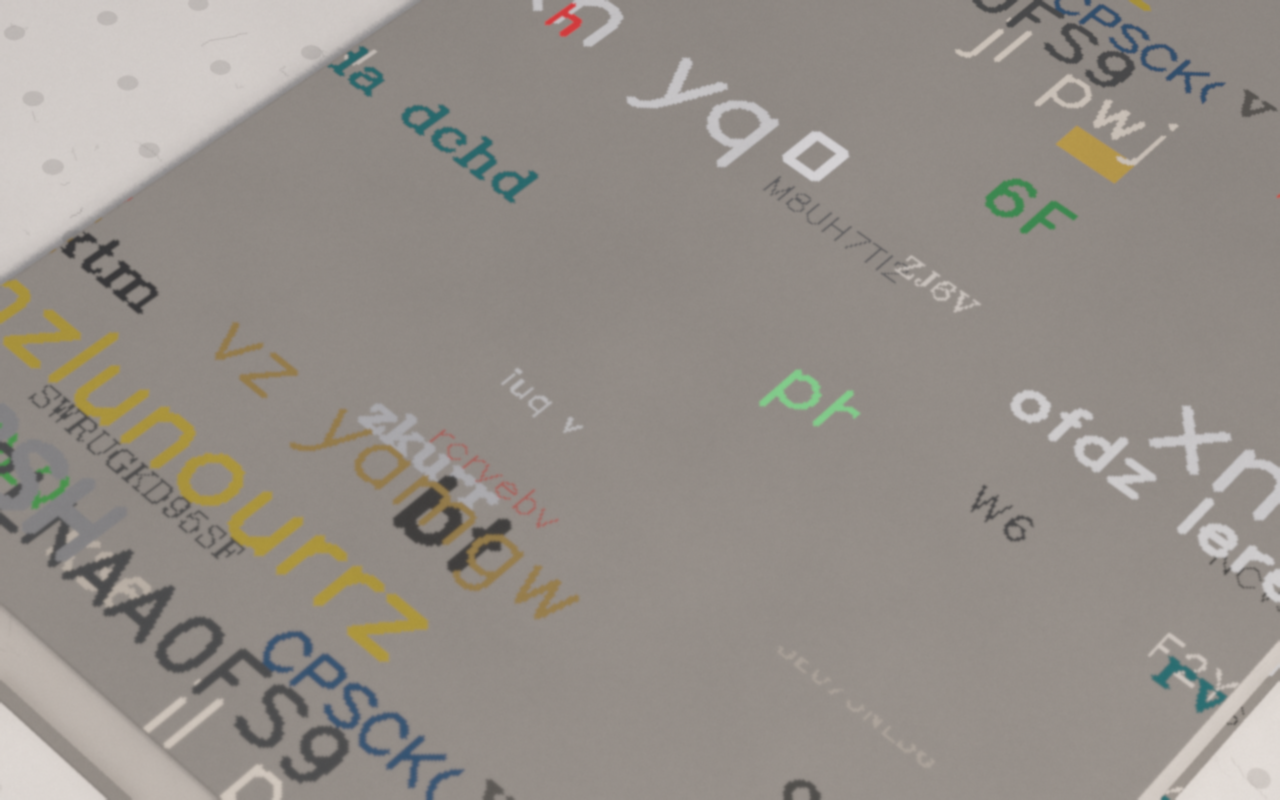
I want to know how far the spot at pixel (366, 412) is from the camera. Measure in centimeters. Approximately 36 centimeters.
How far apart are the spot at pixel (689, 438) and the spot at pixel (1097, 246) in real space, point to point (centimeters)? Approximately 7 centimeters.
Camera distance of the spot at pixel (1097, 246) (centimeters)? Approximately 39 centimeters.
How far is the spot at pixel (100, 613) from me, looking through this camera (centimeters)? Approximately 33 centimeters.
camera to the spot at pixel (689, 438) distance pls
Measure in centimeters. Approximately 36 centimeters.
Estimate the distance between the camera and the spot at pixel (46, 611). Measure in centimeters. Approximately 33 centimeters.
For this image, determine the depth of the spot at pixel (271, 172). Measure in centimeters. Approximately 38 centimeters.
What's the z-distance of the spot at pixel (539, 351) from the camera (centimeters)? Approximately 37 centimeters.
